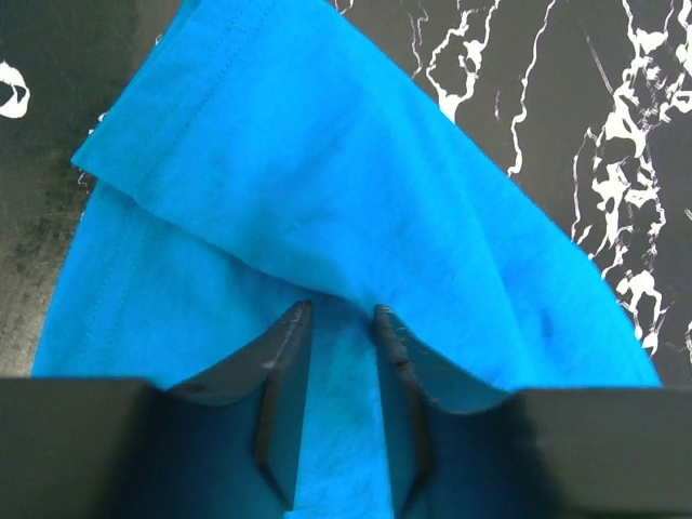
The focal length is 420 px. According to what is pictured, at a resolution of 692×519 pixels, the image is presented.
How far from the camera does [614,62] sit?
0.695 ft

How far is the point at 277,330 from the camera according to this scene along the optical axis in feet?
0.38

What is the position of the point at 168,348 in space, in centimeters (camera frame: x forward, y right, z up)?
(13.6, -5.8, -2.8)

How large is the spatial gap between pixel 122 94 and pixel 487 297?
5.65 inches

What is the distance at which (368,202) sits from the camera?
0.15 meters

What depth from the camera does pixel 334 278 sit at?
147mm

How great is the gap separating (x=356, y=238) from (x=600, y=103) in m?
0.15

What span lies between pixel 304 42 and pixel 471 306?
112 mm

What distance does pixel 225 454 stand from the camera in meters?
0.05

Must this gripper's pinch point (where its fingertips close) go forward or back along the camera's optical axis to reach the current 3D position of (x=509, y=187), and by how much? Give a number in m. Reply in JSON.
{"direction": "forward", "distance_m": 0.028}

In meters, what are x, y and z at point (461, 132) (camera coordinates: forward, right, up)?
(0.173, 0.047, 0.054)

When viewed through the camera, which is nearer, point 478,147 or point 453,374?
point 453,374

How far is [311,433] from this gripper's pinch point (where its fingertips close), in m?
0.04

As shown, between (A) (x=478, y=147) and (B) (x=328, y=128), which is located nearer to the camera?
(B) (x=328, y=128)

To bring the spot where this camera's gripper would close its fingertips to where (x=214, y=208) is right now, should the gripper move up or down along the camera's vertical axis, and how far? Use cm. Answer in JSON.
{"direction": "up", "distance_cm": 3.7}

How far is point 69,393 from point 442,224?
137 millimetres

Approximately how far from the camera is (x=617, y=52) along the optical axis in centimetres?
21.2

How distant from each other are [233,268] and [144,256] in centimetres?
2.8

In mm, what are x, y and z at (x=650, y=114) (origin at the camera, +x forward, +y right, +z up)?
(219, 159, 78)

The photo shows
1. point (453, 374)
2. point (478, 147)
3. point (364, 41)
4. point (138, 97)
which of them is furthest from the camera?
point (478, 147)

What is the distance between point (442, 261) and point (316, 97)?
0.07 m

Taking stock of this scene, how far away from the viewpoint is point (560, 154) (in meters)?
0.20

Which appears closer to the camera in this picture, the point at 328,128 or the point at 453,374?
the point at 453,374

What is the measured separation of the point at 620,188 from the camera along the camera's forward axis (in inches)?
8.31

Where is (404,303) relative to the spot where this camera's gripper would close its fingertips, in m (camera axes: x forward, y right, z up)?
(0.004, 0.023, 0.005)

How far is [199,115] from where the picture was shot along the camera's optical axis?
136mm

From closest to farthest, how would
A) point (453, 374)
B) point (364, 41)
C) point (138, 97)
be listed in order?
point (453, 374) < point (138, 97) < point (364, 41)
